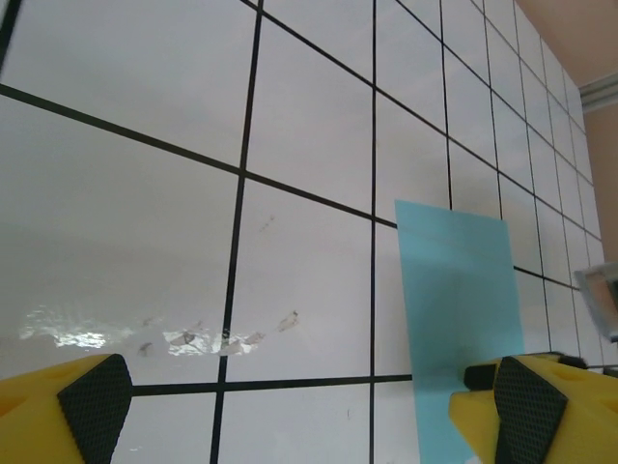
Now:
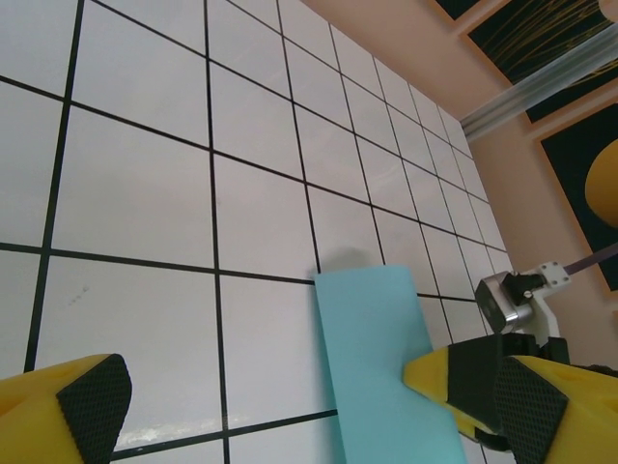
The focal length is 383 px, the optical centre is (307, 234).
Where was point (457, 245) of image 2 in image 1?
[562, 225]
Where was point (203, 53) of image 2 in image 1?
out of view
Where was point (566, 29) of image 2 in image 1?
out of view
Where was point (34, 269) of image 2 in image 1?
[233, 189]
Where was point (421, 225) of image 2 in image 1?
[535, 199]
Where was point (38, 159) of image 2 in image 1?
[236, 71]
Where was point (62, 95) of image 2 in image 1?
[255, 2]
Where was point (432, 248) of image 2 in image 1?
[541, 226]
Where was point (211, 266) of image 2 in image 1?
[370, 212]
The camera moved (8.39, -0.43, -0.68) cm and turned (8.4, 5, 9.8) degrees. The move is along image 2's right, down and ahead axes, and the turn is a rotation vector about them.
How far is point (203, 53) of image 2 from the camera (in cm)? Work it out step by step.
Match in image 1: out of view, so can't triangulate
Depth by eye ≈ 33.7 cm
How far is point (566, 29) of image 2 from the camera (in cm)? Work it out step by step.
Match in image 1: out of view, so can't triangulate
Depth by eye ≈ 64.9 cm
